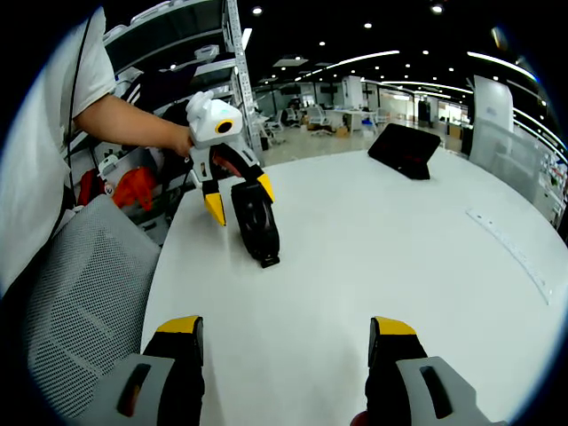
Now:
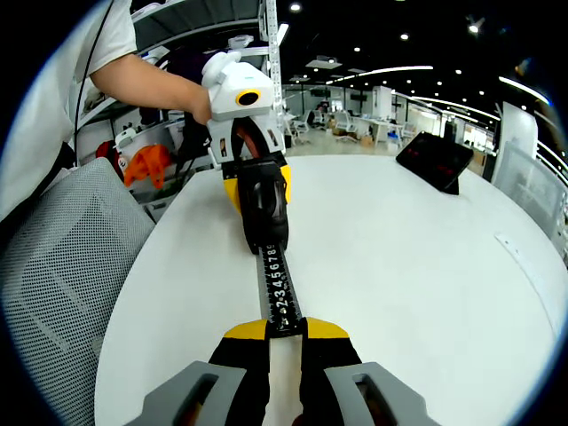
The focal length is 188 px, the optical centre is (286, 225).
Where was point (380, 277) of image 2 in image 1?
[357, 264]
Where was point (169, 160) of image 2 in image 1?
[155, 181]
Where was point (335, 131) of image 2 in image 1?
[309, 127]
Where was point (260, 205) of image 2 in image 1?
[255, 220]
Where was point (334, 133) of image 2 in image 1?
[308, 129]
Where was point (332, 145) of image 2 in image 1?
[308, 140]
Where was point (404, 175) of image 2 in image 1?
[376, 168]
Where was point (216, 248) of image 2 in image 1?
[221, 261]
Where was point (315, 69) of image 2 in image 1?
[283, 68]
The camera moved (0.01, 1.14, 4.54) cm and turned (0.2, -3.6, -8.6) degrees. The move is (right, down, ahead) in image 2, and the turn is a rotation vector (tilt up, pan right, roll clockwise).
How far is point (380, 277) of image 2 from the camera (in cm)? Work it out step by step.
In image 1: (357, 264)
Lens distortion: too large to triangulate
Depth ≈ 15.9 cm
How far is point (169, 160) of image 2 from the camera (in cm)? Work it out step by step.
In image 1: (155, 181)
Lens distortion: too large to triangulate
Depth ≈ 90.1 cm
